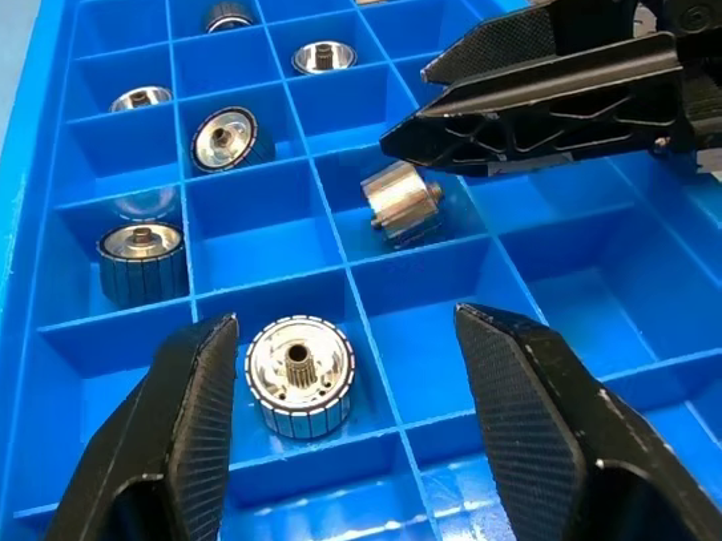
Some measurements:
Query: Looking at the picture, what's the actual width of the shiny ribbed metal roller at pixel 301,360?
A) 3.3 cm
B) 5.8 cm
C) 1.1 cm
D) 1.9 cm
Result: A) 3.3 cm
